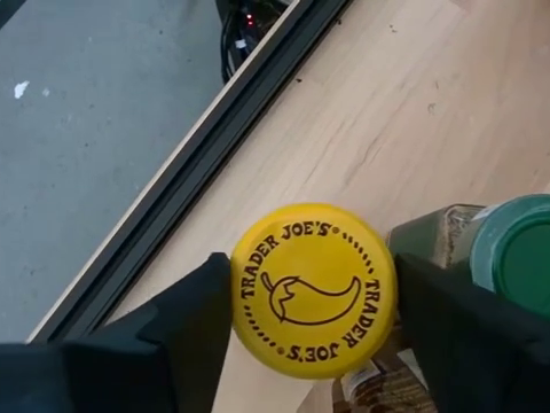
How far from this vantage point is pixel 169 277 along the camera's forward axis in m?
0.203

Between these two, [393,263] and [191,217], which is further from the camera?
[191,217]

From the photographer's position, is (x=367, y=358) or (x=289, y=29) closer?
(x=367, y=358)

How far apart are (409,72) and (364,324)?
0.173 meters

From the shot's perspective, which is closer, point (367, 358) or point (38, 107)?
point (367, 358)

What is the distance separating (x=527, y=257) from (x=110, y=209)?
3.555ft

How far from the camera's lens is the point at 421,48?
220mm

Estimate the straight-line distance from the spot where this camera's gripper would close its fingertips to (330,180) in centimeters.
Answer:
10.8

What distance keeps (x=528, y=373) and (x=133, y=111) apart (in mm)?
1163

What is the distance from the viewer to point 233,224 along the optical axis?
206 millimetres

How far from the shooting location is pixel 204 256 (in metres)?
0.204

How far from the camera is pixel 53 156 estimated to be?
3.538 feet

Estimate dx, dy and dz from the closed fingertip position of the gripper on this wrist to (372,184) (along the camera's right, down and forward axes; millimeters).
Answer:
(44, -33, 99)

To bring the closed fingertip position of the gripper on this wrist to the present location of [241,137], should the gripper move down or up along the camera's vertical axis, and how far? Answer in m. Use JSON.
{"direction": "up", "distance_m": 0.059}

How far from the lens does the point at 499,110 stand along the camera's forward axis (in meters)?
0.212

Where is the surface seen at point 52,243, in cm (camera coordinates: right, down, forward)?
(-62.3, 10.4, 103.6)

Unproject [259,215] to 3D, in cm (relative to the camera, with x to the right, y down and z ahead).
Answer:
(-0.9, 0.5, 20.6)

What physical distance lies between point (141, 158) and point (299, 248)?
104.6 centimetres

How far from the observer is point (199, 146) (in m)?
0.198

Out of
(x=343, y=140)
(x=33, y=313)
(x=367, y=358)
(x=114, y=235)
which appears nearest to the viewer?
(x=367, y=358)

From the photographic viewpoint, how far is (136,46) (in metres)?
1.118

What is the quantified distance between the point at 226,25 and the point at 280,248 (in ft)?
2.423

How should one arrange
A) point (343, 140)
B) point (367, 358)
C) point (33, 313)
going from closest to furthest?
point (367, 358), point (343, 140), point (33, 313)

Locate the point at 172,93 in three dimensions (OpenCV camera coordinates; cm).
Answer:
(-29.8, -32.9, 108.5)

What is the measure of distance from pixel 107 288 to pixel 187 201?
60mm

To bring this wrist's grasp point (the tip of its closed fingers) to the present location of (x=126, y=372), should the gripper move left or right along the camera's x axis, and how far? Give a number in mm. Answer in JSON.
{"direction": "left", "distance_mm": 30}

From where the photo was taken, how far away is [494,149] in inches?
8.19
